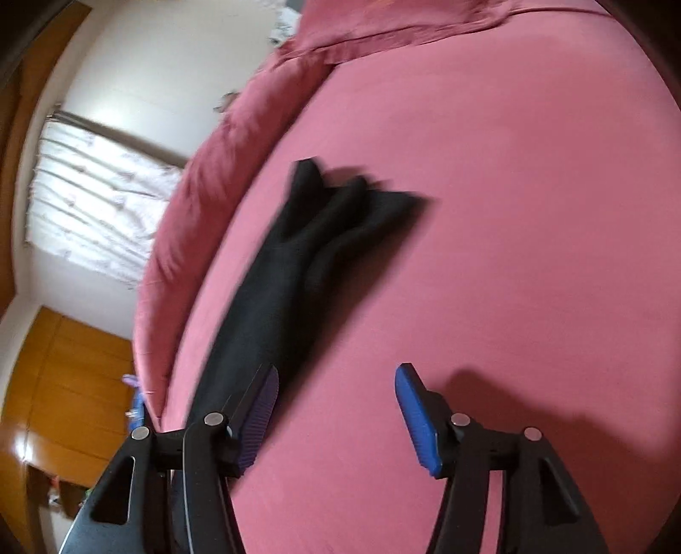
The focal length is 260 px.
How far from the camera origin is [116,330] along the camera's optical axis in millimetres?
2666

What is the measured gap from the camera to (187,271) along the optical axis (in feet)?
2.468

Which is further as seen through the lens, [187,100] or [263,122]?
[187,100]

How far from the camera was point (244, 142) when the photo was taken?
0.670 meters

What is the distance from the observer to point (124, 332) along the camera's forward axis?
2739 millimetres

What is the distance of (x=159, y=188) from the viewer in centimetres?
187.1

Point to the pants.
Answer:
(307, 264)

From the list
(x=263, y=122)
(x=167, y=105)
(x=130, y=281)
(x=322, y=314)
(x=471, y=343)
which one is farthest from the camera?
(x=130, y=281)

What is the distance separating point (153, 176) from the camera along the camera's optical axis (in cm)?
179.3

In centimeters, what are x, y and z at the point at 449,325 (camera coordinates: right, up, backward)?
(7.5, -1.8, -16.1)

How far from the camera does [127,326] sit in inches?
106.65

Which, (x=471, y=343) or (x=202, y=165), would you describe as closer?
(x=471, y=343)

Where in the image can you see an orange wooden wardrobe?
[64, 384]

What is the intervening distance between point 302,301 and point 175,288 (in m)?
0.695

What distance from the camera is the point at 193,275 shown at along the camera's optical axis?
0.769 metres

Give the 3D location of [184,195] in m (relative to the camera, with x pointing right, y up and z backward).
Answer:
(-0.466, 0.319, -0.686)

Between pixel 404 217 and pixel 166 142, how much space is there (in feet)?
9.031

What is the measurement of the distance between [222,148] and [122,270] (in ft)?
8.091

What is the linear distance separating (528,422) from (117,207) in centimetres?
287.3
